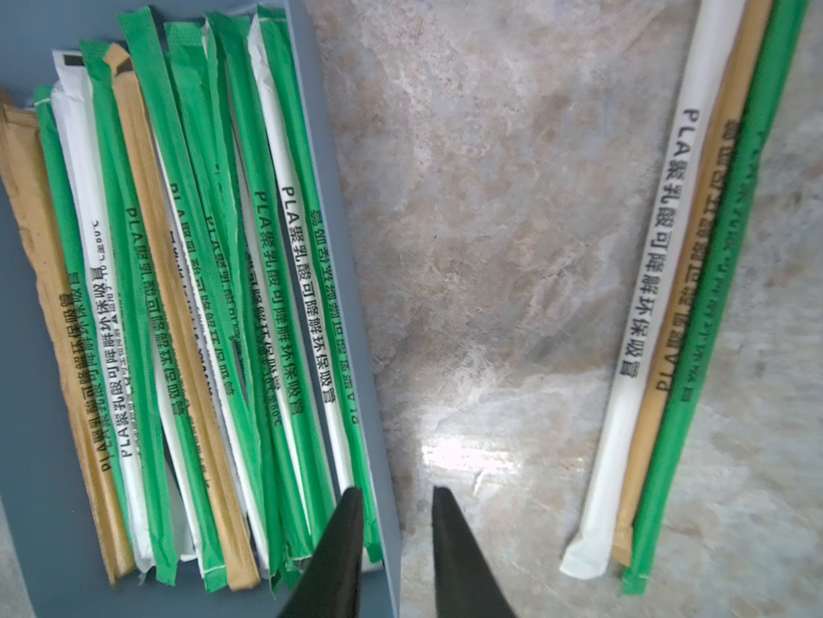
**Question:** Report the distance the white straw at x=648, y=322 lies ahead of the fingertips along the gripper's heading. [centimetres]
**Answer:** 5.2 centimetres

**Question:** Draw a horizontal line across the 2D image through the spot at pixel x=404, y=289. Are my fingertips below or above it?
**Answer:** Below

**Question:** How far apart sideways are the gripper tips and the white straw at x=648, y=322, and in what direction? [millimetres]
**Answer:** Right 88 millimetres

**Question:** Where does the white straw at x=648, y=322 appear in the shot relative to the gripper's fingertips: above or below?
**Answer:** Above

